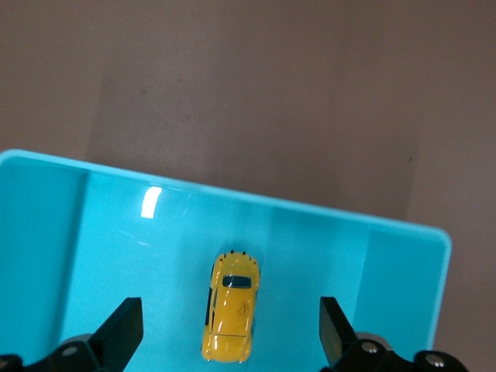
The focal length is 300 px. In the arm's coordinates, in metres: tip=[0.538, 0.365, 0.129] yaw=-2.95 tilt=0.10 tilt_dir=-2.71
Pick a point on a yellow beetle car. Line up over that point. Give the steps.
Yellow beetle car: pixel (235, 280)
Where the gripper would land: (227, 243)
Error right in the image ≈ 0.005 m
Error up in the image ≈ -0.024 m
Image right, in the arm's axes = (cos(yaw), sin(yaw)) = (cos(-2.95), sin(-2.95)) = (-0.982, -0.190)
Image up, in the arm's axes = (-sin(yaw), cos(yaw)) = (0.190, -0.982)
Move = error right * image right + error up * image up = 0.005 * (-0.982, -0.190) + (-0.024) * (0.190, -0.982) = (-0.009, 0.023) m
Goal = tip + move = (0.538, 0.365) + (-0.009, 0.023) = (0.529, 0.388) m
Distance to move = sqrt((-0.009)^2 + 0.023^2) = 0.025 m
Lined up before moving (within 0.02 m)? 0.025 >= 0.02, so no
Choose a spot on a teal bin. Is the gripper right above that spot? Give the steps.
Teal bin: pixel (95, 235)
Where the gripper would land: (227, 243)
Error right in the image ≈ -0.125 m
Error up in the image ≈ 0.012 m
Image right, in the arm's axes = (cos(yaw), sin(yaw)) = (cos(-2.95), sin(-2.95)) = (-0.982, -0.190)
Image up, in the arm's axes = (-sin(yaw), cos(yaw)) = (0.190, -0.982)
Move = error right * image right + error up * image up = -0.125 * (-0.982, -0.190) + 0.012 * (0.190, -0.982) = (0.125, 0.012) m
Goal = tip + move = (0.538, 0.365) + (0.125, 0.012) = (0.663, 0.377) m
Distance to move = sqrt(0.125^2 + 0.012^2) = 0.126 m
Lined up (within 0.02 m)? 0.126 >= 0.02, so no
